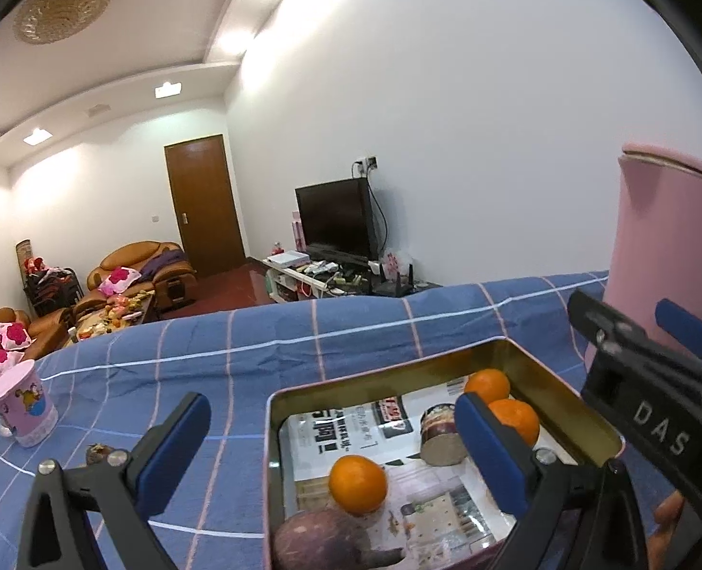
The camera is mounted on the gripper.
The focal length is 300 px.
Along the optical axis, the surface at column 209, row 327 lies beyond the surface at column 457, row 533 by 17cm.
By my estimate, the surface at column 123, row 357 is 27cm from the camera.
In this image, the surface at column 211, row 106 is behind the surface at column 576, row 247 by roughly 273cm.
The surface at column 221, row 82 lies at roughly 311cm from the camera.
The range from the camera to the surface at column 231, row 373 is 25cm.
